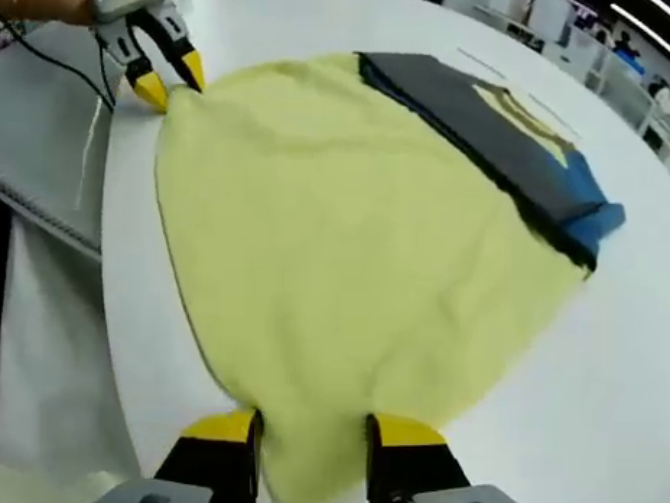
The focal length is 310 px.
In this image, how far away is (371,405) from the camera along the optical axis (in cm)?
11.9

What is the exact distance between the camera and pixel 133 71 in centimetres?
20.7

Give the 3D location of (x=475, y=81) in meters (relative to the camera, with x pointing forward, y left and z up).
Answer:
(0.347, -0.198, 0.236)

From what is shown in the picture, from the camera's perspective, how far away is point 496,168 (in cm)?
21.9

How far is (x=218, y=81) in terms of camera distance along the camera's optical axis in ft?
0.916

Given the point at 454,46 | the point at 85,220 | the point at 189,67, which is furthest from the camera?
the point at 454,46

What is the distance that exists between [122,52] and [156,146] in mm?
118

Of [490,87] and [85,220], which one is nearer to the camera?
[85,220]

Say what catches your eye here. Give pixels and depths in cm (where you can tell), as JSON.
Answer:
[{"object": "pale yellow garment", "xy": [348, 262], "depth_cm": 16.1}, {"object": "grey mesh chair", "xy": [32, 117]}, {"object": "white table", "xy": [637, 377]}]

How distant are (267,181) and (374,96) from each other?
15.6 cm

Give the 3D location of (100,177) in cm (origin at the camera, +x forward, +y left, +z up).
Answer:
(20.8, 20.4, 7.1)

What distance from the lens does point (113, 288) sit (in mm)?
138

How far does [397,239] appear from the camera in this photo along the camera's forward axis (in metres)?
0.173

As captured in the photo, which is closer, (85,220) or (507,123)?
(85,220)

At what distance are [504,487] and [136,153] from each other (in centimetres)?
33.3

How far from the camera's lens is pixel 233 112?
241 mm

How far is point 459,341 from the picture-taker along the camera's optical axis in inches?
5.51

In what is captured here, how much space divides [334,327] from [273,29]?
0.526 meters
